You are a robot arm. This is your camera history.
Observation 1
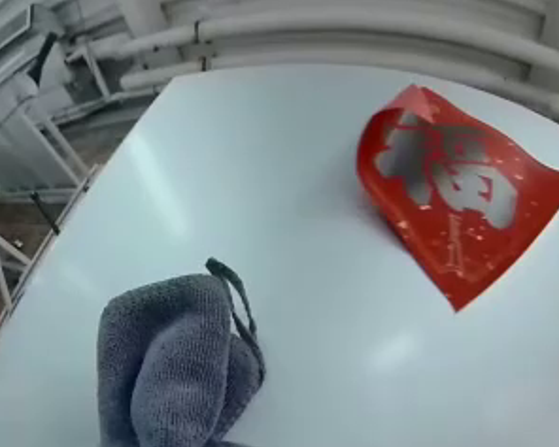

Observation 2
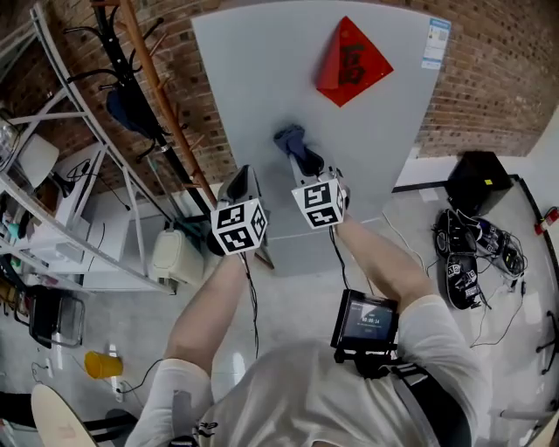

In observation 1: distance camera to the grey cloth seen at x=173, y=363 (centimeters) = 8.7
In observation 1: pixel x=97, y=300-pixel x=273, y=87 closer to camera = pixel x=97, y=300
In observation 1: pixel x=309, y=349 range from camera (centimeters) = 12.3
